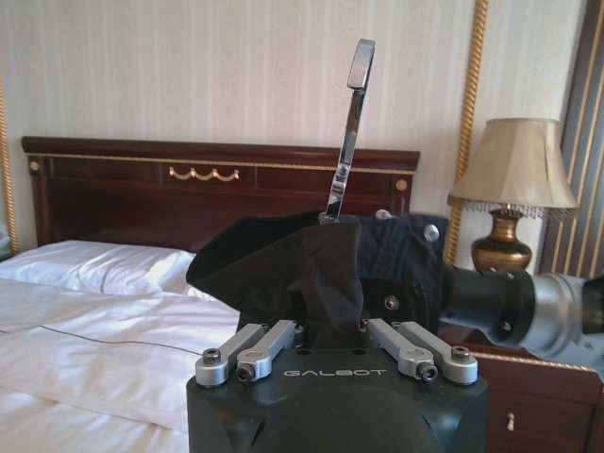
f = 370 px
What's the distance from my viewpoint to the surface at (106,227)?
Answer: The camera sees the surface at (106,227) at a depth of 1.93 meters.
How far is the surface at (106,227) away from the surface at (152,278)?
Answer: The surface at (152,278) lies at a distance from the surface at (106,227) of about 0.62 meters.
Which of these two is further from the camera: the surface at (128,60), the surface at (527,264)?
Answer: Comparing the surface at (128,60) with the surface at (527,264), the object at greater depth is the surface at (128,60).
